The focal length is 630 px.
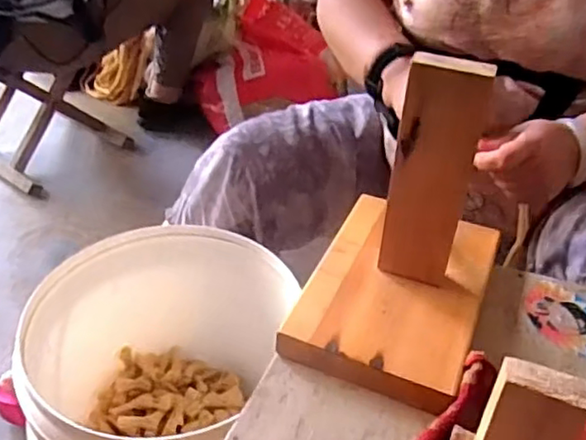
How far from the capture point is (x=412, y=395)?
45.1cm

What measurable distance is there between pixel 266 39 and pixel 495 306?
1134 millimetres

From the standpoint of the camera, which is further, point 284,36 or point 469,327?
point 284,36

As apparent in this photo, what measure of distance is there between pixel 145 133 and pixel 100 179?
199 mm

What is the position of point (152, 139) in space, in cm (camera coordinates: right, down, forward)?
(-36.4, -20.9, 162.2)

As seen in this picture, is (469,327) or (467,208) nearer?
(469,327)

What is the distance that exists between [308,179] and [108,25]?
0.680 metres

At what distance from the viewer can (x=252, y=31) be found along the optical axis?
61.48 inches

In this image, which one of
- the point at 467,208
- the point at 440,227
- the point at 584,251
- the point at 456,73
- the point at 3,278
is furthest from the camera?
the point at 3,278

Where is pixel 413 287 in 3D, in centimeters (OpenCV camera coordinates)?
(10.2, 5.7, 52.5)

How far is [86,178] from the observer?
1.483m

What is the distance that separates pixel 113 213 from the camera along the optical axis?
1.498 meters

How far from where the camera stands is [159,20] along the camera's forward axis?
4.686ft

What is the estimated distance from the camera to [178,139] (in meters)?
1.641

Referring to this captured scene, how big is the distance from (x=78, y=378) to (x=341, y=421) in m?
0.470

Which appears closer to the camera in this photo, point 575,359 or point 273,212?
point 575,359

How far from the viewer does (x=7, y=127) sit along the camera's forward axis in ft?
5.170

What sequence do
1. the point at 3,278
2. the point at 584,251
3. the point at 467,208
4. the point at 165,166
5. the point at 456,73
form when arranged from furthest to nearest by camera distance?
1. the point at 165,166
2. the point at 3,278
3. the point at 467,208
4. the point at 584,251
5. the point at 456,73

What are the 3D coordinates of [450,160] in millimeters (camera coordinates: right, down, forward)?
(117, -44, 463)

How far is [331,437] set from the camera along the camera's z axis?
0.437 metres

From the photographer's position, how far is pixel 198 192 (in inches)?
33.26

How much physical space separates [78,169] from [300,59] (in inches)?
23.33

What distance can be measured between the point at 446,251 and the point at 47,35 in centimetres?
97.1
